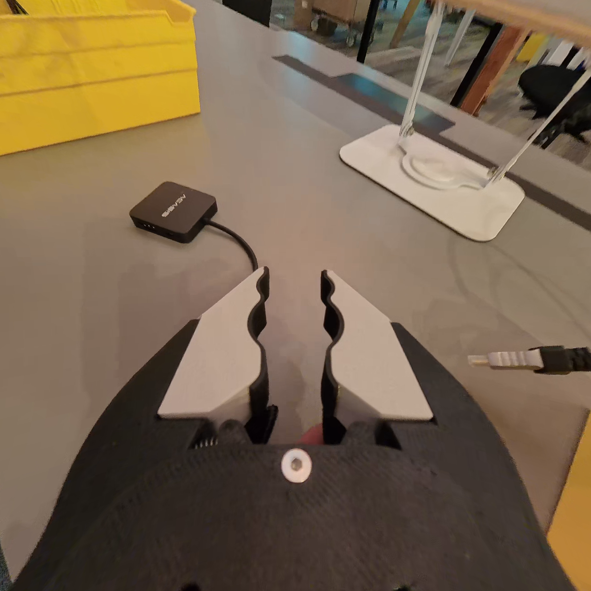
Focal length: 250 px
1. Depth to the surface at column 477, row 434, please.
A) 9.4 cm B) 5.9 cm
B
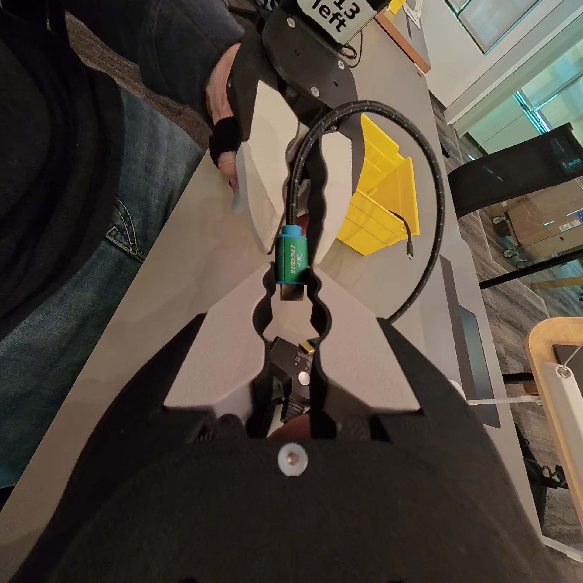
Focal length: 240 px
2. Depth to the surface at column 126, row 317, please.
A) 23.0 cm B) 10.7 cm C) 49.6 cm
A
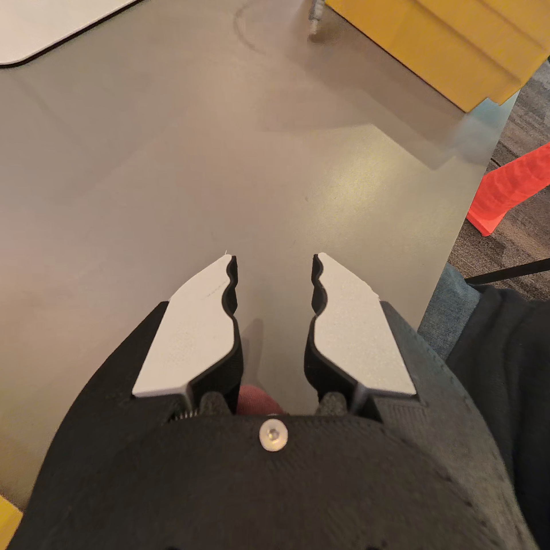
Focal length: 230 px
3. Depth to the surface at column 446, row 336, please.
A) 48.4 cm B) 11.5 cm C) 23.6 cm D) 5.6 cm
C
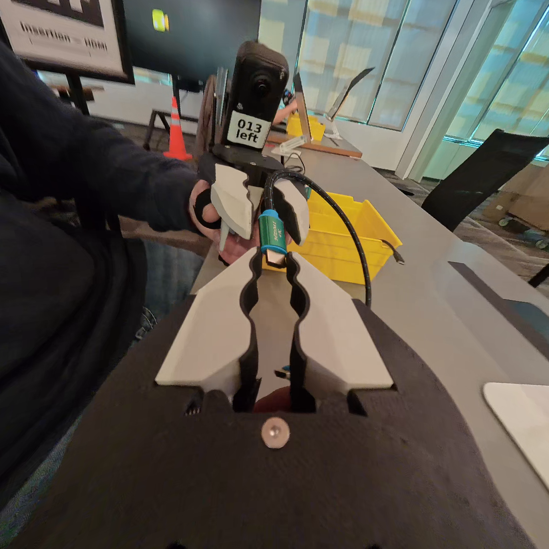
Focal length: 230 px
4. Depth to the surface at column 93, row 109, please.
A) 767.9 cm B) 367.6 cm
B
